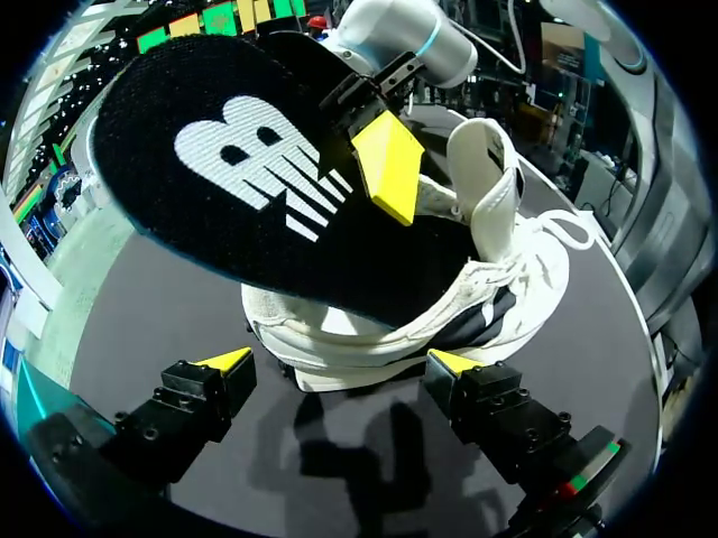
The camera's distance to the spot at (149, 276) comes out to 0.291 metres.
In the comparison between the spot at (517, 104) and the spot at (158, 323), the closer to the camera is the spot at (158, 323).
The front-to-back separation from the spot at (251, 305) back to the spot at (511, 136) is 1.907 metres.
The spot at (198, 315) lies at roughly 0.234 metres from the camera.
